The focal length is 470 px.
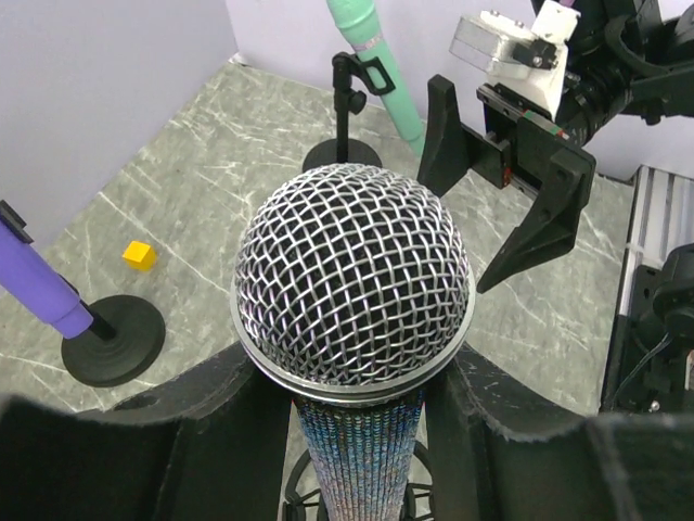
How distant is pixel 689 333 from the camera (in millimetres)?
431

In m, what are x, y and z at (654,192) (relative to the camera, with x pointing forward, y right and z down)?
(0.656, 0.455, -0.101)

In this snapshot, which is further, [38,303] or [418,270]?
[38,303]

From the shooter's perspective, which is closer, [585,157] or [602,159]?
[585,157]

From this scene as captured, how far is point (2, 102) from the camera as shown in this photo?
1.747ft

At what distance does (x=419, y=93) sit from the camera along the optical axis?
0.763 m

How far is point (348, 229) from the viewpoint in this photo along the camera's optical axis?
93mm

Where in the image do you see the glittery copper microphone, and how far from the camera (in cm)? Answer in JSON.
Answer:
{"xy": [352, 284], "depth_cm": 8.9}

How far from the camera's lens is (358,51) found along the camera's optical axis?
511mm

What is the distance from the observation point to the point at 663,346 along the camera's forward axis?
45.8 cm

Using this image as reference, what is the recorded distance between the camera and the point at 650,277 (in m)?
0.575

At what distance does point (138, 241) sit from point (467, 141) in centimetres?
45.8

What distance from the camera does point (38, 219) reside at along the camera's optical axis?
61.6cm

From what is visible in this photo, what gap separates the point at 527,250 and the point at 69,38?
57.6cm

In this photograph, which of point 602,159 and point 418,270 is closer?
point 418,270

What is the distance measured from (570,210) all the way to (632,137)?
0.466 m

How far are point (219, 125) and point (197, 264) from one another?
10.08 inches

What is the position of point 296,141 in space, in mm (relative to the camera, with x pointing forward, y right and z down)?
(728, -76, -183)
